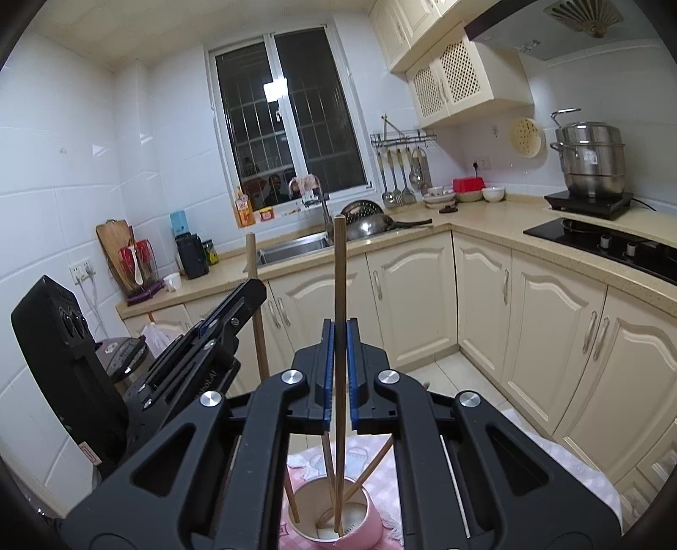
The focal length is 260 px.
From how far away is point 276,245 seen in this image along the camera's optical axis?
1.504 m

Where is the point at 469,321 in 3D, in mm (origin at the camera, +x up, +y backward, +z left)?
(-305, -1179, -641)

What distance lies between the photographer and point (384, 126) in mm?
1517

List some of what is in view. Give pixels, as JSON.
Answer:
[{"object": "pink cup", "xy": [366, 527]}]

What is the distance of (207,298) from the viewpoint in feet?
3.416

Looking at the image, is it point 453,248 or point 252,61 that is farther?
point 252,61

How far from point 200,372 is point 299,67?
1899 millimetres

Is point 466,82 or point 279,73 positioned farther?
point 279,73

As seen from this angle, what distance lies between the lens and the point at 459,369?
1.239 meters

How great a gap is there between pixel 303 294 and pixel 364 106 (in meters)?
1.231

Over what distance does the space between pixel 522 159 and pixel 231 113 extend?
179.7 cm

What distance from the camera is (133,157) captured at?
111.6 centimetres

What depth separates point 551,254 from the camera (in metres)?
0.575

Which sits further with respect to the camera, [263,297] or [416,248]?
[416,248]

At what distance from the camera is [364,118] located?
149.0 cm

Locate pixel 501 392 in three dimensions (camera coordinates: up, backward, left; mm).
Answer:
(-633, -961, -765)

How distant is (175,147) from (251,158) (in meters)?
0.523

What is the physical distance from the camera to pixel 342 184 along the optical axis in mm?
1669
